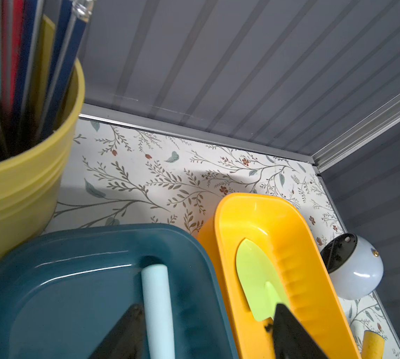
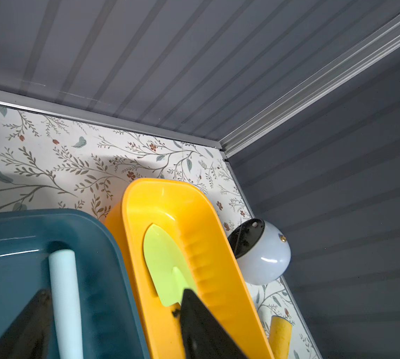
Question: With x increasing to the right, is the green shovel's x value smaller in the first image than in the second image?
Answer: no

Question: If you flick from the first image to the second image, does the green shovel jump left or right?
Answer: left

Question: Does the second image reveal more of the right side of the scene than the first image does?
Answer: yes

